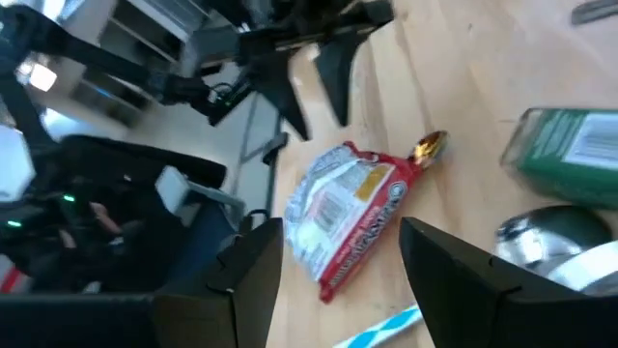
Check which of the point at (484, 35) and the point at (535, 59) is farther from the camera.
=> The farther one is the point at (484, 35).
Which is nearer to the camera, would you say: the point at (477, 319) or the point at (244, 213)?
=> Looks like the point at (477, 319).
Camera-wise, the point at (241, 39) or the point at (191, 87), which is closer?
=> Closer: the point at (241, 39)
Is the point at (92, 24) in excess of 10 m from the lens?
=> no
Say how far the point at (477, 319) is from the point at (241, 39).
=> 0.215 m or so.
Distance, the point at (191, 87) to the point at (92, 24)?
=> Straight line: 5.352 m.
